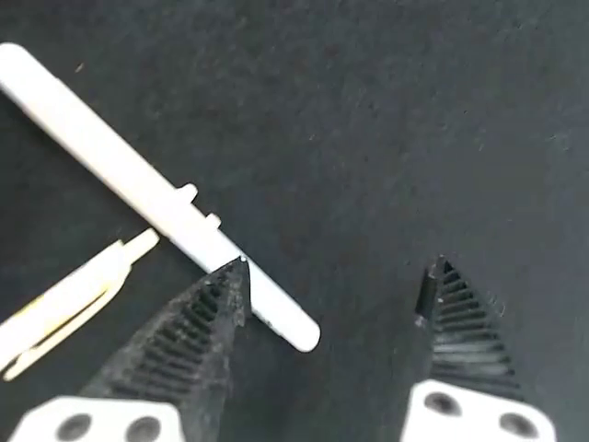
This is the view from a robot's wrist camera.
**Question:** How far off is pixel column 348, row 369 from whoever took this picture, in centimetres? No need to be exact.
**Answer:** 19 centimetres

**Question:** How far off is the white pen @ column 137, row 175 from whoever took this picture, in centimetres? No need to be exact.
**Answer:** 15 centimetres

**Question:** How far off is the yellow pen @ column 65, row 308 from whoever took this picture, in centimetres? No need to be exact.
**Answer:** 14 centimetres

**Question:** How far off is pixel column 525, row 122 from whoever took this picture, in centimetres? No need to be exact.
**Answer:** 23 centimetres

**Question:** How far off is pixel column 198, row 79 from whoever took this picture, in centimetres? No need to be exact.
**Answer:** 16 centimetres

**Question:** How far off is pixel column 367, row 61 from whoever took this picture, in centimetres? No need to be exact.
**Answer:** 19 centimetres

